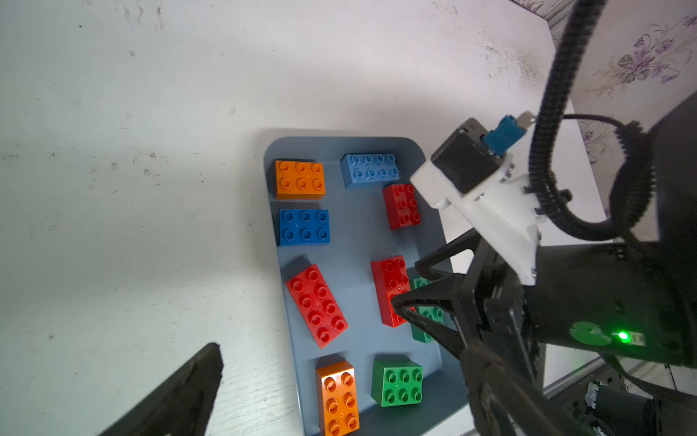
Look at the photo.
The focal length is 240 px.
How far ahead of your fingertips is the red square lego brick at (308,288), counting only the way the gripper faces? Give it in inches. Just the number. 4.4
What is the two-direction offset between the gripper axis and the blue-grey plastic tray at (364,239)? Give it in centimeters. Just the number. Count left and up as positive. -2.2, -6.2
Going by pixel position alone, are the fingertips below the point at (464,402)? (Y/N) N
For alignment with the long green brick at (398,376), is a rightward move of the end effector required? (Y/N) Y
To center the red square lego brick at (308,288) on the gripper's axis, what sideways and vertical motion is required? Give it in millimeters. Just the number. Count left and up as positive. 33, -71
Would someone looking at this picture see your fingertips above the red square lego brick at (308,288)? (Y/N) N
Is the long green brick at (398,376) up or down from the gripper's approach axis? down
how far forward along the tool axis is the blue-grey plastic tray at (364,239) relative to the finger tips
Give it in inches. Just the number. 6.9
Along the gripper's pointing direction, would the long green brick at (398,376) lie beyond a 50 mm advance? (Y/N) Y
